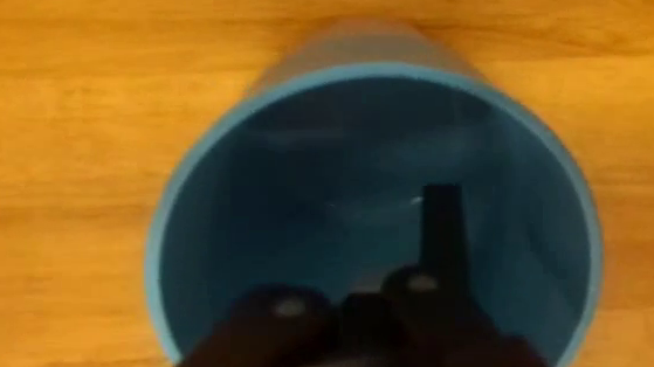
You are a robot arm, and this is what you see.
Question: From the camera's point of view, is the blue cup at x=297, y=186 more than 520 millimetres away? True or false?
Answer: False.

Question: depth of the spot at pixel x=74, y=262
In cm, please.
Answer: 24.7

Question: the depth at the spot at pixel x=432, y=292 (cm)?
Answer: 12.2

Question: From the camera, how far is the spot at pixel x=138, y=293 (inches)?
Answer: 9.9

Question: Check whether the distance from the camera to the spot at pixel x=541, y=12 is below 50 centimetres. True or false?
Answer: True.

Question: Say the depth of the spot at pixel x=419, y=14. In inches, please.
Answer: 8.5

